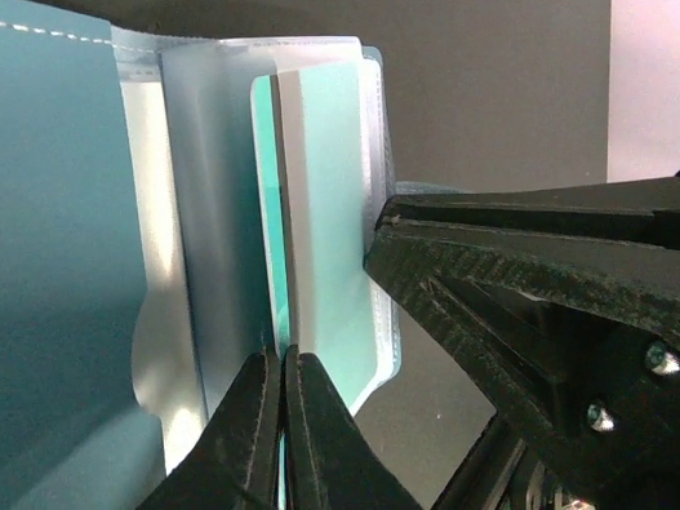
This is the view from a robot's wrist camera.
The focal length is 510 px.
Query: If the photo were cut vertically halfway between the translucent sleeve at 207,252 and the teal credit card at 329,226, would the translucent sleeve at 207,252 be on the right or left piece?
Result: left
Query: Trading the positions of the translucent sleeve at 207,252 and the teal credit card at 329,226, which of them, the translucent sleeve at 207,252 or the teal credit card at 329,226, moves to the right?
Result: the translucent sleeve
